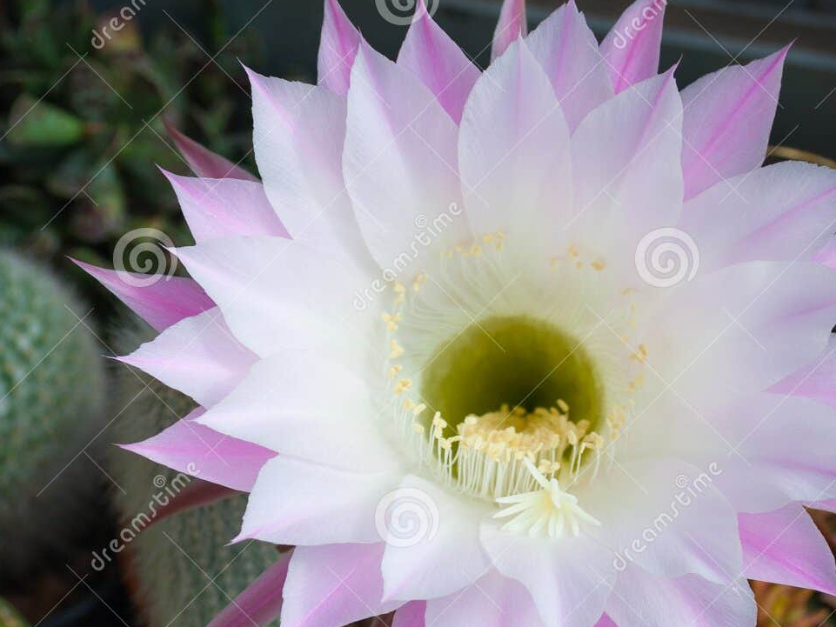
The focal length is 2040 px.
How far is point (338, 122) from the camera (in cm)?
28.3
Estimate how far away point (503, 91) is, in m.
0.28
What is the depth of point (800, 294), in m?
0.27
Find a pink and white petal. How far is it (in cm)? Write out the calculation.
Position in the image: (400, 163)
Opposite edges: (377, 55), (411, 263)
Apparent size = √((411 − 377)² + (263 − 55)²) = 211 px
True size ≈ 2.9 cm
Distance = focal length × true size / apparent size = 2040 × 2.9 / 211 = 28.0 cm
